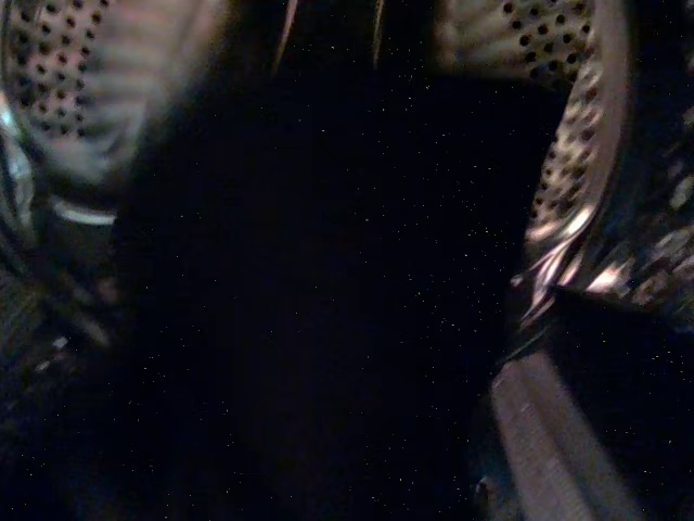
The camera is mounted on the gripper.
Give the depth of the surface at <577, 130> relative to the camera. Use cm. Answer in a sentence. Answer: The distance from the camera to the surface at <577, 130> is 34.7 cm.
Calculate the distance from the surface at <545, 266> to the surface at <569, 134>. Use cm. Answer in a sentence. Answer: The actual distance between the surface at <545, 266> and the surface at <569, 134> is close to 11.5 cm.
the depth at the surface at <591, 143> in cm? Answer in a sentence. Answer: The surface at <591, 143> sits 34.3 cm from the camera.
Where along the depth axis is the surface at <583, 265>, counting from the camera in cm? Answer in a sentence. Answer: The camera sees the surface at <583, 265> at a depth of 36.5 cm.
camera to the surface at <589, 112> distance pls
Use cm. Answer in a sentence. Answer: Measured from the camera, the surface at <589, 112> is 33.7 cm away.
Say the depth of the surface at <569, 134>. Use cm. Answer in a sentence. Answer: The camera is separated from the surface at <569, 134> by 35.0 cm.
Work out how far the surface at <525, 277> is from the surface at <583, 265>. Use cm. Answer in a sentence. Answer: Going straight from the surface at <525, 277> to the surface at <583, 265> covers 4.9 cm.
